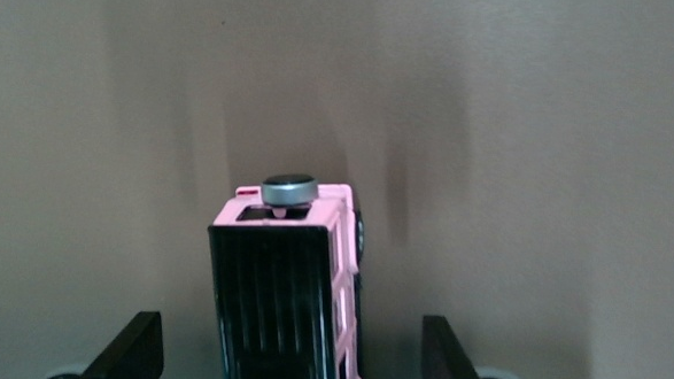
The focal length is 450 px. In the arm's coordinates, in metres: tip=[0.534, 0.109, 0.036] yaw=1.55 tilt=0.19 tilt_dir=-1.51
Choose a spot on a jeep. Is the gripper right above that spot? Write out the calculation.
Jeep: at (287, 317)
Spot straight below the gripper: (296, 324)
Gap right in the picture ≈ 0.002 m
Gap up in the picture ≈ 0.012 m
Picture right, in the arm's axes = (cos(yaw), sin(yaw)) = (cos(1.55), sin(1.55)) = (0.021, 1.000)
Picture up, in the arm's axes = (-sin(yaw), cos(yaw)) = (-1.000, 0.021)
Move = gap right · picture right + gap up · picture up = 0.002 · (0.021, 1.000) + 0.012 · (-1.000, 0.021) = (-0.012, 0.002) m
New position = tip + move = (0.534, 0.109) + (-0.012, 0.002) = (0.522, 0.111) m
Distance to move = √((-0.012)² + 0.002²) = 0.012 m
Lined up (within 0.02 m)? 0.012 < 0.02, so yes
